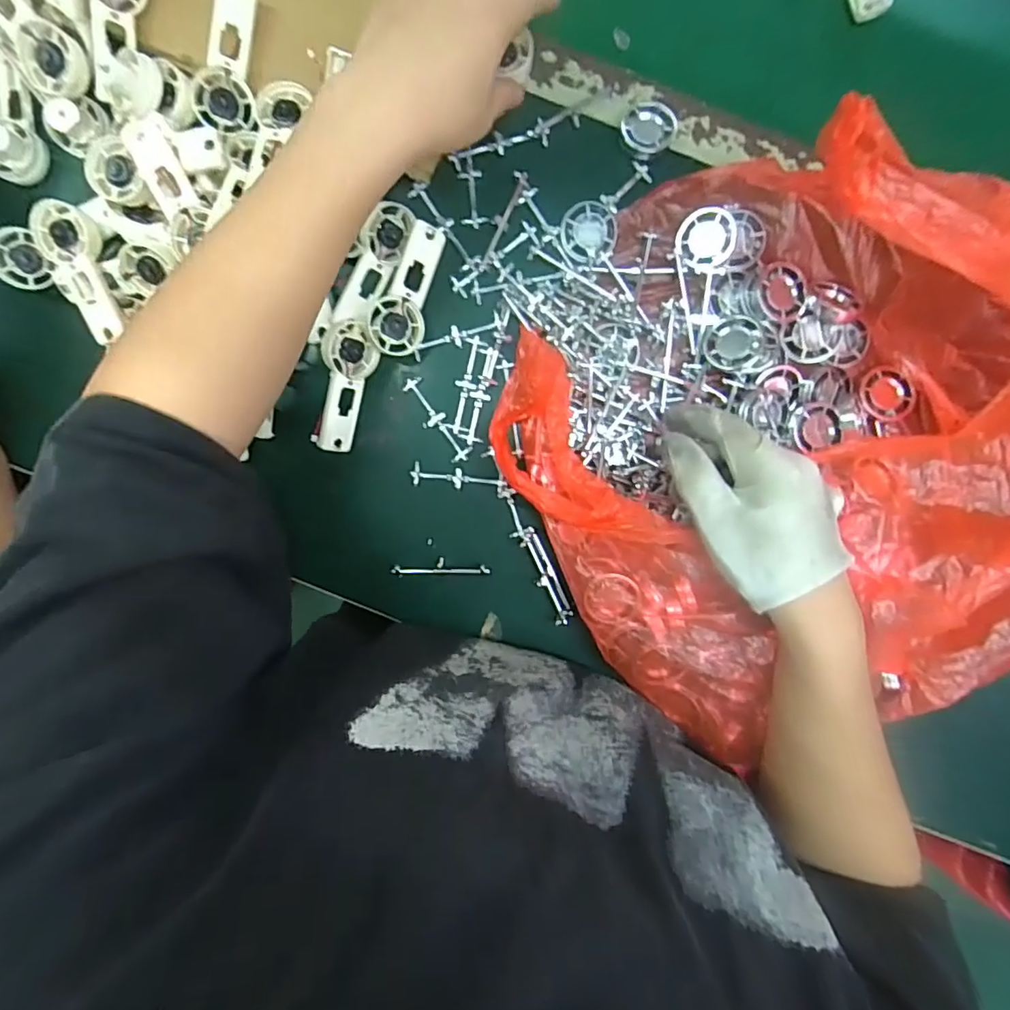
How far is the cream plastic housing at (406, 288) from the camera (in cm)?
38.7
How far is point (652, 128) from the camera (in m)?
0.380
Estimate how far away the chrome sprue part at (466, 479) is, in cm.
41.0
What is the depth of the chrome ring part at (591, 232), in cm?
38.8
